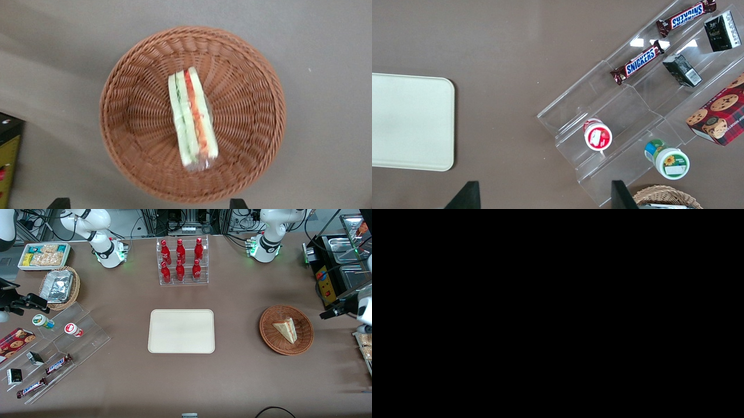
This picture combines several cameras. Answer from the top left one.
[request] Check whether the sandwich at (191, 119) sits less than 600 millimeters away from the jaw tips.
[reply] yes
